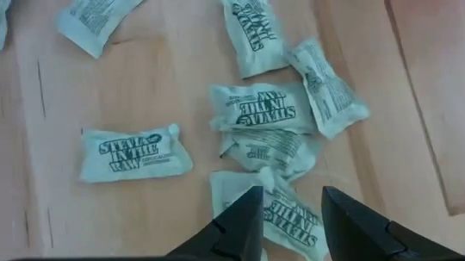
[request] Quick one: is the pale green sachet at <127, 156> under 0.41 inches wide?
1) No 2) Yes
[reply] 1
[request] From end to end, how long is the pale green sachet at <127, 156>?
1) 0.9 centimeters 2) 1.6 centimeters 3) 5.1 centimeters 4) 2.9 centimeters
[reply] 3
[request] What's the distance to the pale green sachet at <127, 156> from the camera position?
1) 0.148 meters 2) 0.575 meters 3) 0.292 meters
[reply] 1
